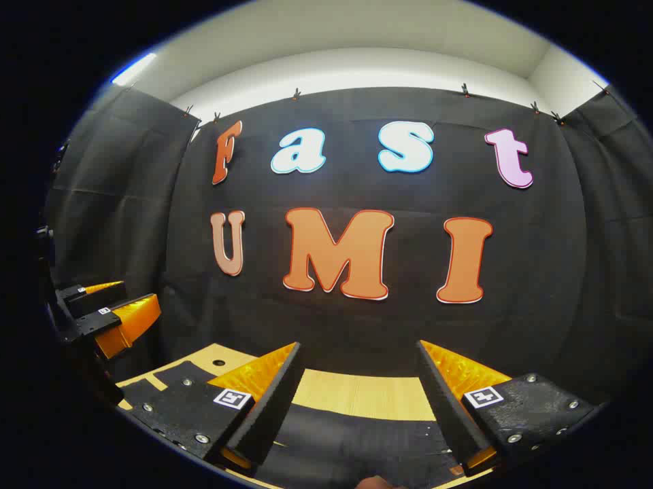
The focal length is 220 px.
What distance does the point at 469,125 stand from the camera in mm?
589

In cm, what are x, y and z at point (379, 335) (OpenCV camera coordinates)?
(16.6, 34.1, 64.7)

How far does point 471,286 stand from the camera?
22.43 inches

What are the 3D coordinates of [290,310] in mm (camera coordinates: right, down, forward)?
(-131, 260, 733)

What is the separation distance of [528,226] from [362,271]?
2.070 feet

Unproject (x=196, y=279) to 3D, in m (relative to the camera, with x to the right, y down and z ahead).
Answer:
(-0.615, 0.178, 0.884)

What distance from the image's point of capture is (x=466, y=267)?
575 mm

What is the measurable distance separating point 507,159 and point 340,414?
1.12 meters

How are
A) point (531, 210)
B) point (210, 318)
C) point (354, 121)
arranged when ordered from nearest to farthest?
point (531, 210)
point (354, 121)
point (210, 318)

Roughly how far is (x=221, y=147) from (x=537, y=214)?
1.43 metres

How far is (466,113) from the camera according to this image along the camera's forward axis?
590mm

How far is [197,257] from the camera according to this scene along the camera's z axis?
34.94 inches

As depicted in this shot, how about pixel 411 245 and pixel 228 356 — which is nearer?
pixel 411 245

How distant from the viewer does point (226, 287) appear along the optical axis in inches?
32.56

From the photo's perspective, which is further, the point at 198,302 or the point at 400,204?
the point at 198,302

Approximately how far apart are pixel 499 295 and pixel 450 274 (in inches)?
8.55

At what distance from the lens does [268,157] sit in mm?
819

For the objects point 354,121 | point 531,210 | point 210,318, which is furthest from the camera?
point 210,318

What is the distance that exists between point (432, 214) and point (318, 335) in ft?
1.97

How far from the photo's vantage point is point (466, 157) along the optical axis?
587mm

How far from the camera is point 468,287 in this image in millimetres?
572

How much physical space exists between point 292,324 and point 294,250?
0.30m
